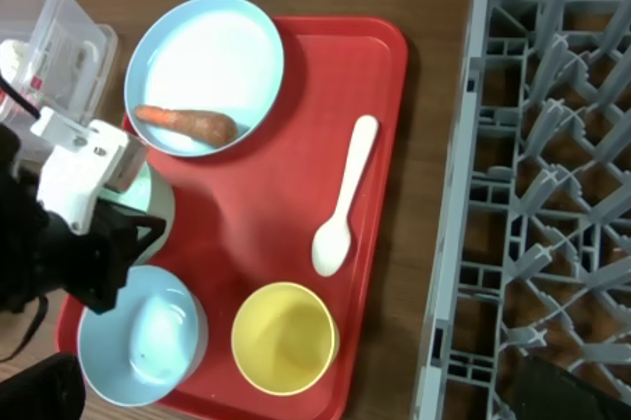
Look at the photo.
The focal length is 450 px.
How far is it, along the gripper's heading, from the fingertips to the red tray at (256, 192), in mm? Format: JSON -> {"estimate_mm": 345}
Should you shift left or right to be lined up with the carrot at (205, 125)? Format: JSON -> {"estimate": "left"}
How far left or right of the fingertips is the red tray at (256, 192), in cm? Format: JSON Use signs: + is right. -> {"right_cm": -4.3}
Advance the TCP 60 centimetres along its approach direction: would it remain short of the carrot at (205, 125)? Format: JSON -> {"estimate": false}
